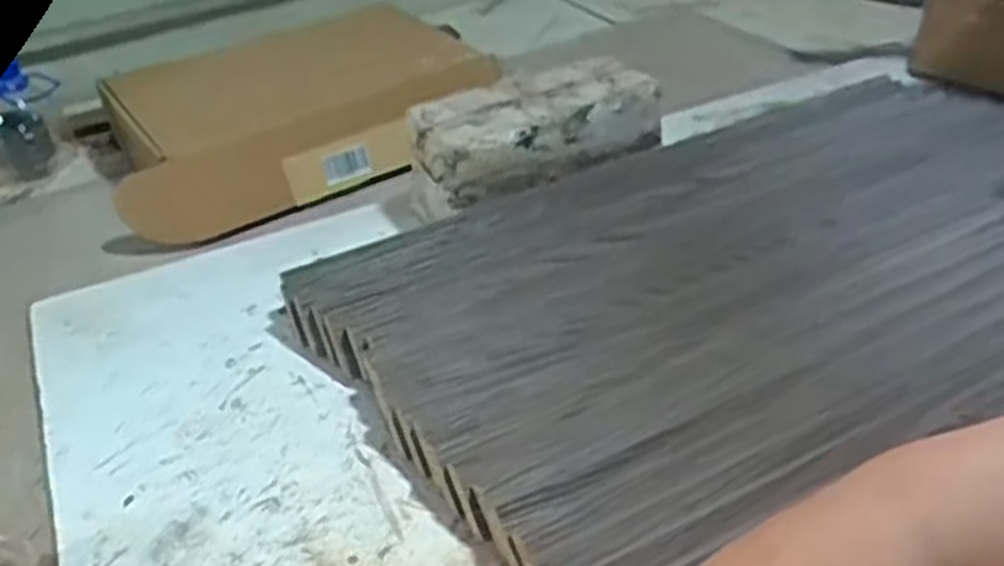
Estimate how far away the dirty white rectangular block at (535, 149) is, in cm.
84.8
